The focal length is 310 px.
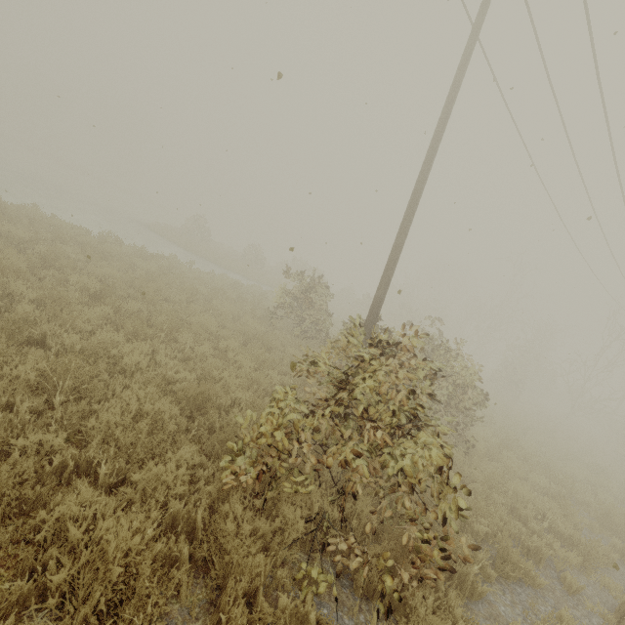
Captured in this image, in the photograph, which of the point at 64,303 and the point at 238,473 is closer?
the point at 238,473

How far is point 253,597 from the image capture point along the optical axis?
299 cm

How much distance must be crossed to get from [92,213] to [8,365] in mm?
21684

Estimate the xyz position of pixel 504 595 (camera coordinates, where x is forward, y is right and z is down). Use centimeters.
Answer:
(451, 277, 408)

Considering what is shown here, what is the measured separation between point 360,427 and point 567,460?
47.3 feet

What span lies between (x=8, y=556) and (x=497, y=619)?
5.50 meters

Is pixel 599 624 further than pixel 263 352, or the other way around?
pixel 263 352

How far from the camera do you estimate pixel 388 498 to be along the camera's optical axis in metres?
4.95

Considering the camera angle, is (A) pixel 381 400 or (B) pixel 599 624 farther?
(B) pixel 599 624

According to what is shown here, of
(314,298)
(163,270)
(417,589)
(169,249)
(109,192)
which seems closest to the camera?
(417,589)

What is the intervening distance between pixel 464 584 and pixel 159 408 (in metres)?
4.80

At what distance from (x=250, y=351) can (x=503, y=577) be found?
6528mm

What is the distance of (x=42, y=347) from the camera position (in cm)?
530

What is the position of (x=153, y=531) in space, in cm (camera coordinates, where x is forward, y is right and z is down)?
(308, -157, 216)

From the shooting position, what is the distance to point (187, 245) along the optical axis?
2441cm

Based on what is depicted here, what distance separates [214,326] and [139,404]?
14.1 ft

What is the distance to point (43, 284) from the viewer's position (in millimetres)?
6770

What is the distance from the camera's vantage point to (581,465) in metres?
12.4

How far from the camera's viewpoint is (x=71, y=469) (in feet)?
11.1

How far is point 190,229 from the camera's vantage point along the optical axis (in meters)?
29.4

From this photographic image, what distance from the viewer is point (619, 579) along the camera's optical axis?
21.0ft

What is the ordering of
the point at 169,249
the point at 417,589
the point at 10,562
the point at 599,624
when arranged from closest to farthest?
1. the point at 10,562
2. the point at 417,589
3. the point at 599,624
4. the point at 169,249
